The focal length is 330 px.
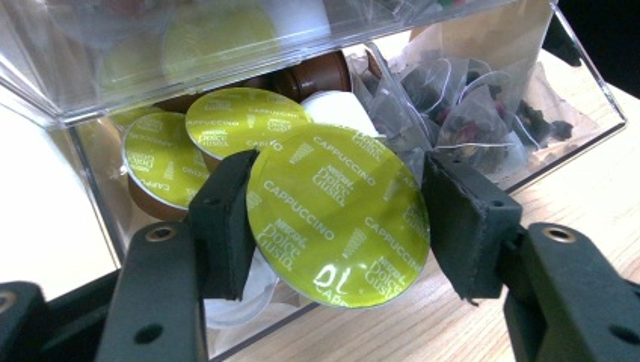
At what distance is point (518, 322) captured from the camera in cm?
6.1

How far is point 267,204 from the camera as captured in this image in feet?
0.240

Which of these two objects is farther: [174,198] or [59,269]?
[59,269]

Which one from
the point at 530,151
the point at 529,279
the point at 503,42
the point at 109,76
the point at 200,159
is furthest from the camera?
the point at 503,42

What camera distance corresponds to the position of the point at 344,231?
0.243 ft

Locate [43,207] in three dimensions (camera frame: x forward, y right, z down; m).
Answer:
(0.227, -0.194, 0.018)

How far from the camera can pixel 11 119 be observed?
279mm

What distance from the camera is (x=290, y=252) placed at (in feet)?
0.230

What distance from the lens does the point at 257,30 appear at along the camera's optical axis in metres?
0.112

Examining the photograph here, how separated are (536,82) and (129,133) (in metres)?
0.240

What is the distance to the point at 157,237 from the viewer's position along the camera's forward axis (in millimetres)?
66

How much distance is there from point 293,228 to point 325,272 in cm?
1.2

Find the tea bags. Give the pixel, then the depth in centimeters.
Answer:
(476, 113), 17.4 centimeters

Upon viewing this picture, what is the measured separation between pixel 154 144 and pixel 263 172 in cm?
8.7

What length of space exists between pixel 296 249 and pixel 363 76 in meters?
0.148

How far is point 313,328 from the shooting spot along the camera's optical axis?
184mm

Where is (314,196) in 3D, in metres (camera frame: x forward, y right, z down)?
(0.075, -0.001, 0.004)

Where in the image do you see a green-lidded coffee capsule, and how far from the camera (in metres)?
(337,213), 0.075 metres

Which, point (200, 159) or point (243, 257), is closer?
point (243, 257)
